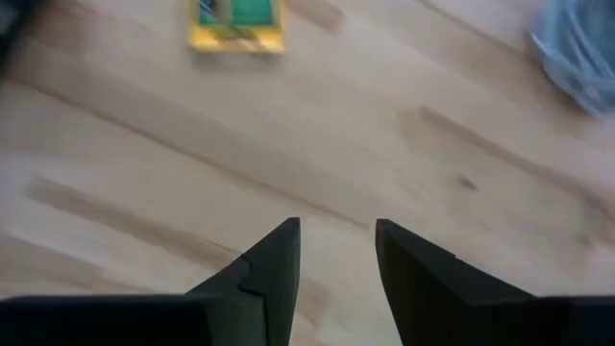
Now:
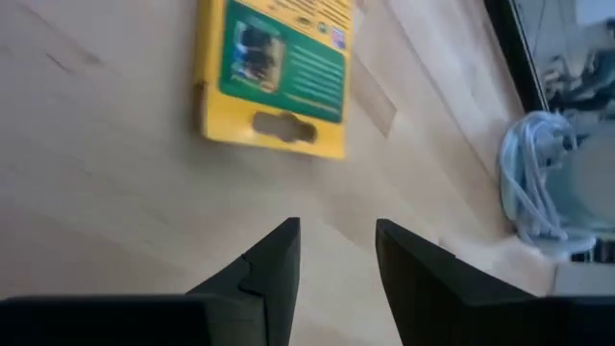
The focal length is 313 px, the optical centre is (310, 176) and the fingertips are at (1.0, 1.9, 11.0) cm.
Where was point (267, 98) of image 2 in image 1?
[221, 21]
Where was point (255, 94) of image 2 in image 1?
[213, 20]
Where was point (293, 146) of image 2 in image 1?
[245, 47]
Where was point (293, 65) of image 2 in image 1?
out of view
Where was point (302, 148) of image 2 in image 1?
[252, 47]
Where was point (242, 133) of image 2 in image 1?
[212, 44]
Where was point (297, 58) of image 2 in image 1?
out of view
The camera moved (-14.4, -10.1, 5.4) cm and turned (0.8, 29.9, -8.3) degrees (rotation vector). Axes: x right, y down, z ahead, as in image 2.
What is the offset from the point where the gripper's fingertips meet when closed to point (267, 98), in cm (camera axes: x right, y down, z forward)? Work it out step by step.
Same point in image 1: (221, 21)
Lens distortion: small
Corrected for the turn = (221, 21) rotated by (-0.8, -29.9, 8.3) degrees = (29, -55)
Parallax in x = 29 − 267 = -238 px
Pixels from centre = 29 − 310 = -281 px
Depth = (focal length × move right − pixels from centre × move ahead) ÷ parallax = (313 × (-14.4) − (-281) × 5.4) ÷ (-238) = (-4507.2 − (-1517.4)) ÷ (-238) = -2989.8 ÷ (-238) = 12.6 cm
Right of the camera = (x − centre x) × depth ÷ focal length = (267 − 310) × 12.6 ÷ 313 = -1.7 cm
Down from the camera = (y − centre y) × depth ÷ focal length = (98 − 176) × 12.6 ÷ 313 = -3.1 cm
From the fingertips = (right, down, depth) − fingertips = (-1.7, -3.1, 12.6) − (1.0, 1.9, 11.0) = (-2.7, -5.0, 1.6) cm
Between the fingers? no
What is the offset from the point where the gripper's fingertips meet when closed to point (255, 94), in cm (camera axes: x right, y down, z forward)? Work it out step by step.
Same point in image 1: (213, 20)
Lens distortion: small
Corrected for the turn = (213, 20) rotated by (-0.8, -29.9, 8.3) degrees = (15, -62)
Parallax in x = 15 − 255 = -240 px
Pixels from centre = 15 − 310 = -295 px
Depth = (focal length × move right − pixels from centre × move ahead) ÷ parallax = (313 × (-14.4) − (-295) × 5.4) ÷ (-240) = (-4507.2 − (-1593)) ÷ (-240) = -2914.2 ÷ (-240) = 12.1 cm
Right of the camera = (x − centre x) × depth ÷ focal length = (255 − 310) × 12.1 ÷ 313 = -2.1 cm
Down from the camera = (y − centre y) × depth ÷ focal length = (94 − 176) × 12.1 ÷ 313 = -3.2 cm
From the fingertips = (right, down, depth) − fingertips = (-2.1, -3.2, 12.1) − (1.0, 1.9, 11.0) = (-3.1, -5.1, 1.1) cm
Between the fingers? no
